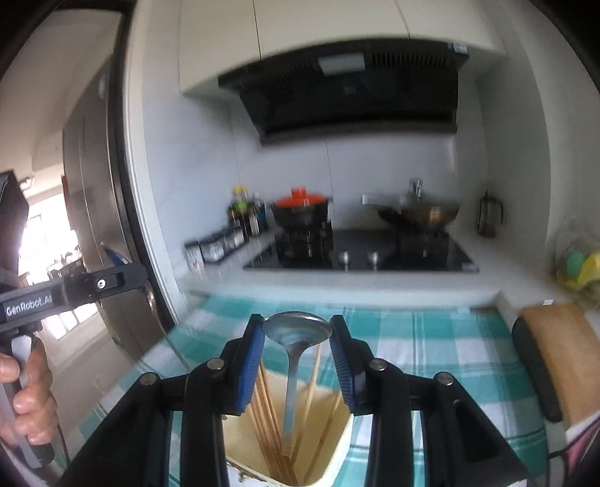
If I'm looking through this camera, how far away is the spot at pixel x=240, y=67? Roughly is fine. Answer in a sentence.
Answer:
From the viewpoint of this photo, the spot at pixel x=240, y=67 is 59 centimeters away.
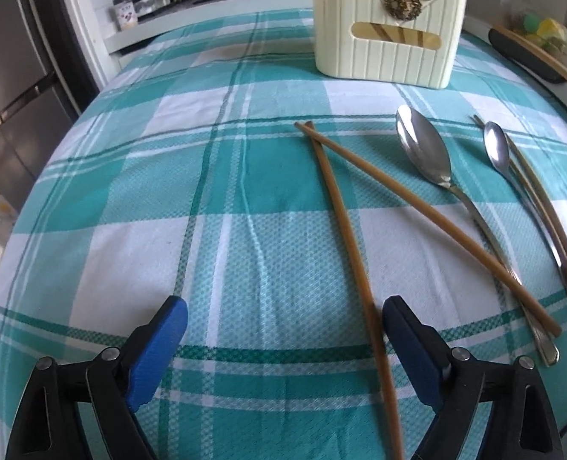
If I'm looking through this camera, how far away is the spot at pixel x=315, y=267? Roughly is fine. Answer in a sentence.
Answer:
From the viewpoint of this photo, the spot at pixel x=315, y=267 is 13 centimeters away.
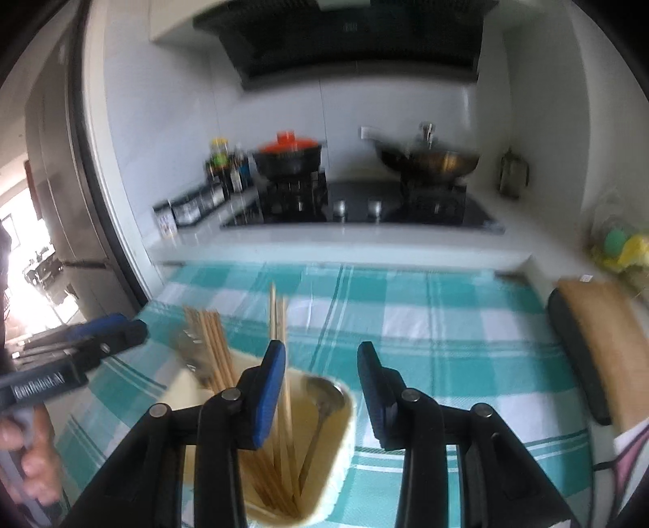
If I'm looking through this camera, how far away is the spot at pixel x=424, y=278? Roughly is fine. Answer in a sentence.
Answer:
From the viewpoint of this photo, the spot at pixel x=424, y=278 is 47 centimeters away.
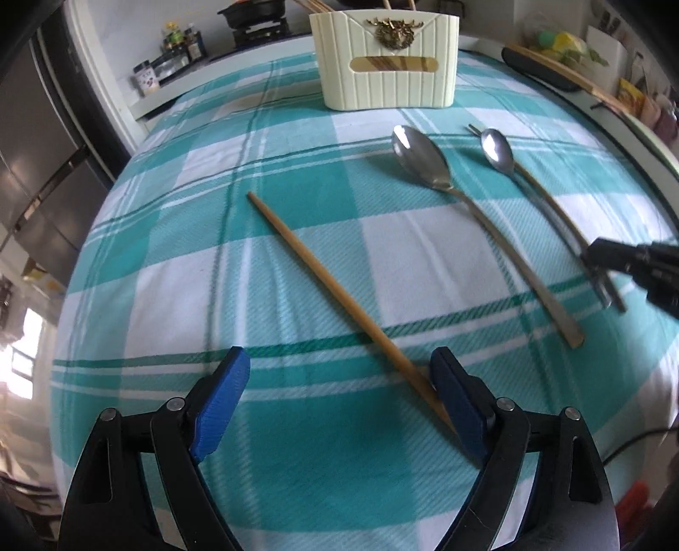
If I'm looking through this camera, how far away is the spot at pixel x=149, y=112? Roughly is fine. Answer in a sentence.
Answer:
From the viewpoint of this photo, the spot at pixel x=149, y=112 is 49 centimeters away.
